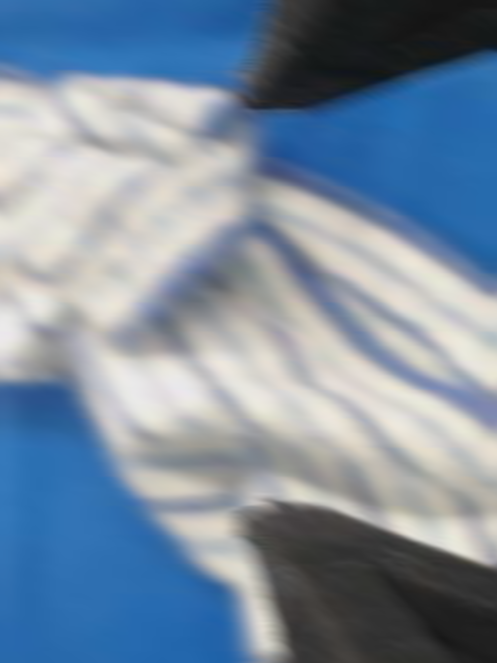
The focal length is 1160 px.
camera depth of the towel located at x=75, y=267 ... 375 millimetres
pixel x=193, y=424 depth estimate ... 364 millimetres
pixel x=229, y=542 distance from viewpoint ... 371 millimetres
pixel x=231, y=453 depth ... 364 millimetres
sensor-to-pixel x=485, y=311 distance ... 352 millimetres
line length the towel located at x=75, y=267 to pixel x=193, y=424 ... 64 millimetres
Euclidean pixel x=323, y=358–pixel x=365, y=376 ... 14 millimetres
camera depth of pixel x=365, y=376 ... 353 millimetres
